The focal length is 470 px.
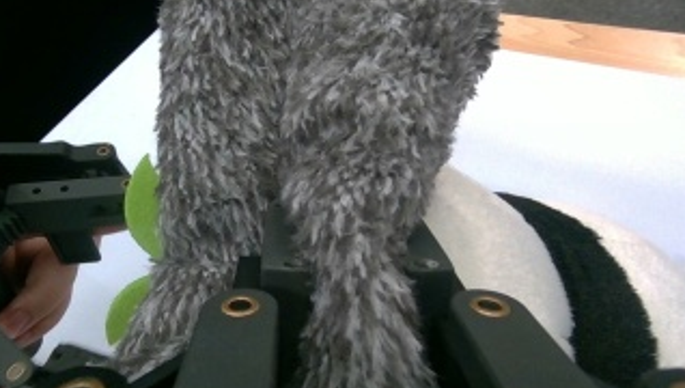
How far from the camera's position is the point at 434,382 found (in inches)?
2.91

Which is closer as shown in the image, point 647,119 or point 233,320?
point 233,320

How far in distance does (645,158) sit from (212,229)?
0.312 metres

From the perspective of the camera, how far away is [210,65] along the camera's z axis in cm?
9.6

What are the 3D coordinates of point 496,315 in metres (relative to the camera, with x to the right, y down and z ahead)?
(0.023, 0.019, 0.074)

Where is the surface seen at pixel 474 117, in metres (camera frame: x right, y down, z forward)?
(0.100, -0.058, 0.370)

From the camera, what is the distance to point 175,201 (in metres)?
0.095

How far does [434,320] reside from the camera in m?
0.081

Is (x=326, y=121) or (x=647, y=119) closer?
(x=326, y=121)

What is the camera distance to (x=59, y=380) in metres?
0.057

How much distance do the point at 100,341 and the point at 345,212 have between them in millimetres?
328

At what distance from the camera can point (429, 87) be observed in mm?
89

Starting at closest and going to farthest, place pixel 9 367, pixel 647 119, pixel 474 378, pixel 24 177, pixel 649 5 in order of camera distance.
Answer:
1. pixel 474 378
2. pixel 9 367
3. pixel 24 177
4. pixel 647 119
5. pixel 649 5

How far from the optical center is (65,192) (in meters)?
0.175

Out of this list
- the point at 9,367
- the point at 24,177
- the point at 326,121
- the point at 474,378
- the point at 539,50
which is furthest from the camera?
the point at 539,50

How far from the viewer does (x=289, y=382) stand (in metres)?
0.076

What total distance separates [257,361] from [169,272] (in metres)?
0.047

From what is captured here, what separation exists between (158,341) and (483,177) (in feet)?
0.929

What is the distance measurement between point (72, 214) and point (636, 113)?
13.86 inches

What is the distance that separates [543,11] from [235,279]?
1.502 m

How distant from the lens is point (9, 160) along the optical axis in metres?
0.176

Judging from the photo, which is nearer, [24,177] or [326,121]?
[326,121]

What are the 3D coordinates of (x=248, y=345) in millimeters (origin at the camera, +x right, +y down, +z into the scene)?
(-13, 21, 63)
